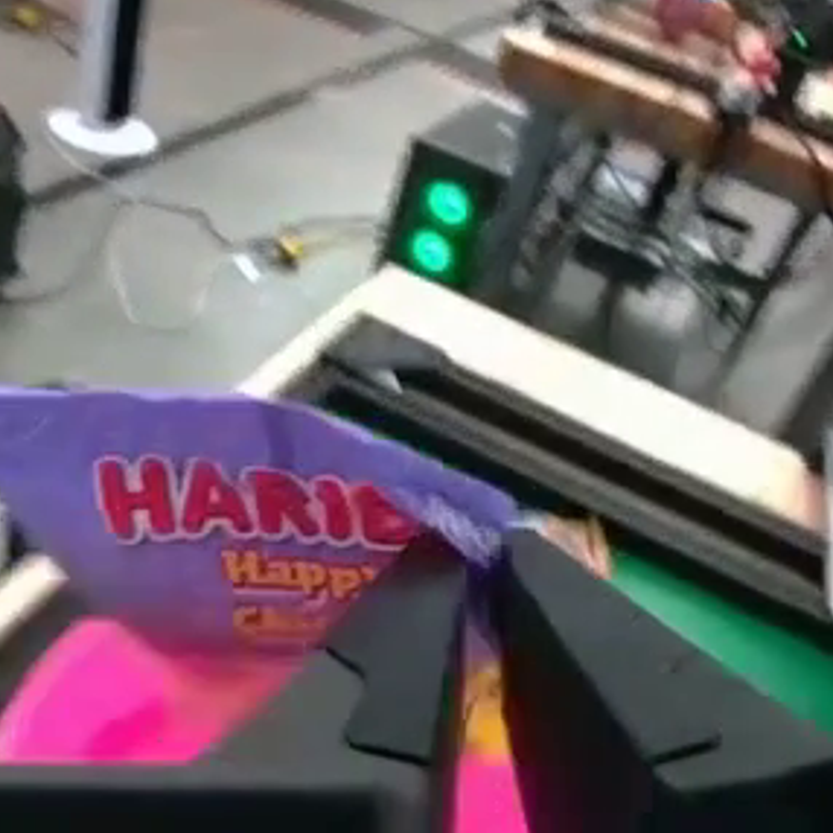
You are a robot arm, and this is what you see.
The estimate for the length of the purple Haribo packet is 5.7 cm.
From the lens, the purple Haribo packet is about 10.7 cm away.
